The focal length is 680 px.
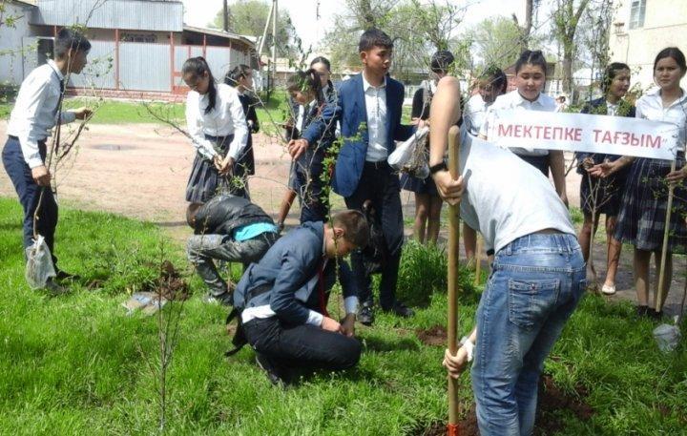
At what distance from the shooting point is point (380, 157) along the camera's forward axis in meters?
4.76

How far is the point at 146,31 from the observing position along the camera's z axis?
34906 millimetres

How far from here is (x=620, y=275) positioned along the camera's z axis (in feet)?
21.9

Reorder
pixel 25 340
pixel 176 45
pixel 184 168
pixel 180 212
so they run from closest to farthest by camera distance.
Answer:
1. pixel 25 340
2. pixel 180 212
3. pixel 184 168
4. pixel 176 45

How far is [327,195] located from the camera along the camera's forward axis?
418 centimetres

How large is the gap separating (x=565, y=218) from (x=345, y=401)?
62.2 inches

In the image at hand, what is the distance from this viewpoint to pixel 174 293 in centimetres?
497

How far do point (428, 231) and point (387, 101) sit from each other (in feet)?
7.07

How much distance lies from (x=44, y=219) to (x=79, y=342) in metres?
1.56

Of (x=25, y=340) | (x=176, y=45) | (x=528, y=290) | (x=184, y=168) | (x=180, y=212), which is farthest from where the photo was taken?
(x=176, y=45)

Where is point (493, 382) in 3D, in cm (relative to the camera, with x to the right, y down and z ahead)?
(58, 64, 263)

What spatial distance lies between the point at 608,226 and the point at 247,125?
344 centimetres

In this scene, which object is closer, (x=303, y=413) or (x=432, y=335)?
(x=303, y=413)

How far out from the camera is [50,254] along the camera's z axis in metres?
4.84

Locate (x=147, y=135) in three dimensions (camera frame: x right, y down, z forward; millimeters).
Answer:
(-5107, -2137, 17609)

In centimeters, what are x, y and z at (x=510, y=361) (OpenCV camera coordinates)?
(63, 54, 257)

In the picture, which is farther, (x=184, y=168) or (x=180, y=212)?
(x=184, y=168)

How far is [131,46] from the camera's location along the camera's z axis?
109ft

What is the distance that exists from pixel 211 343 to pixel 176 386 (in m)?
0.57

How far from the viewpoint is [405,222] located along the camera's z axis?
869 centimetres

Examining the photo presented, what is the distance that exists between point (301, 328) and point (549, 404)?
1.42 m

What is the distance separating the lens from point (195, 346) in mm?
4004
